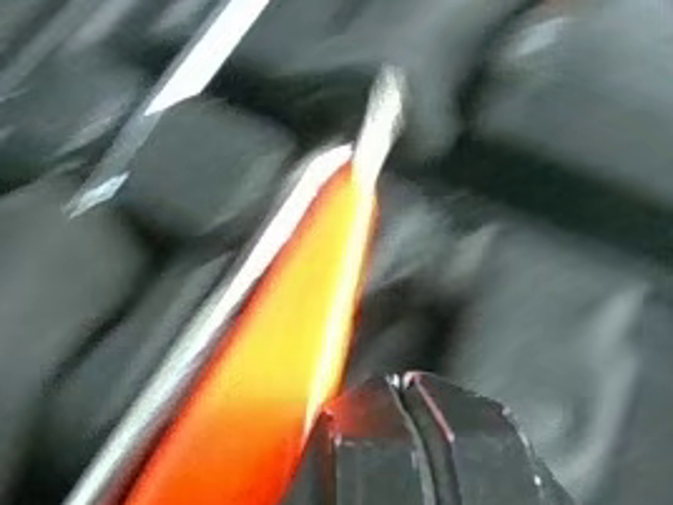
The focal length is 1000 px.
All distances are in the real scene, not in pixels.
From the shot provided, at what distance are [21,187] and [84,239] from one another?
0.040 feet

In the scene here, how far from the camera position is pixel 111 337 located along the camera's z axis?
104mm

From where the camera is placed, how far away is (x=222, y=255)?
113mm

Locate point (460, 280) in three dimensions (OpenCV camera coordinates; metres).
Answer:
(0.014, 0.003, 0.113)

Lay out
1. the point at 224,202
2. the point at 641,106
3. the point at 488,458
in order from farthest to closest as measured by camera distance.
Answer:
1. the point at 641,106
2. the point at 224,202
3. the point at 488,458

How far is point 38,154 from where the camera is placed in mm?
114

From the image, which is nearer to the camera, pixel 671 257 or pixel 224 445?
pixel 224 445

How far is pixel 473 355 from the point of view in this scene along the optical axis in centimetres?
10.5

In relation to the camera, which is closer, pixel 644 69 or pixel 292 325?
pixel 292 325

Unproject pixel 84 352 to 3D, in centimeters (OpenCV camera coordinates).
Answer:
(-2.6, 1.1, 10.2)

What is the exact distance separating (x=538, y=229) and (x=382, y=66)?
0.100ft

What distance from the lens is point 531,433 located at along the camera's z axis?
100mm

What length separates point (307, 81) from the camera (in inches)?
5.06

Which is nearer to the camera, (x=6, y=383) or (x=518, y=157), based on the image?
(x=6, y=383)

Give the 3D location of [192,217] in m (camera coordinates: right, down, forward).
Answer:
(-0.016, -0.004, 0.112)

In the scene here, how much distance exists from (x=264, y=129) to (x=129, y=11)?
1.04 inches

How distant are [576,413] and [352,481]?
42 mm

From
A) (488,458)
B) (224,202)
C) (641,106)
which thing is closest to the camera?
(488,458)

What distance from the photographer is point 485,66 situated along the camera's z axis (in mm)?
138

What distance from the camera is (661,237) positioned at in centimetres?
13.2

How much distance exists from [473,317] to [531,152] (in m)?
0.03

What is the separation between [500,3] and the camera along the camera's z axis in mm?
145
